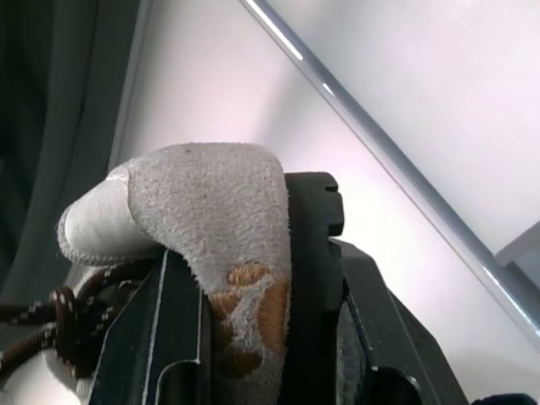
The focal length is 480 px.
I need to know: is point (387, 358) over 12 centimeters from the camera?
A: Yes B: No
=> B: No
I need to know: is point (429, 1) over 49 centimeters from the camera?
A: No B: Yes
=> B: Yes
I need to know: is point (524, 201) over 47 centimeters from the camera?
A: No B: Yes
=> B: Yes
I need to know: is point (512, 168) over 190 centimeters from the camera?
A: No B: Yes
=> A: No
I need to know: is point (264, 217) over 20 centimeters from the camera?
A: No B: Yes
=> A: No
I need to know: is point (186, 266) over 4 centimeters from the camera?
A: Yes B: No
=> A: Yes
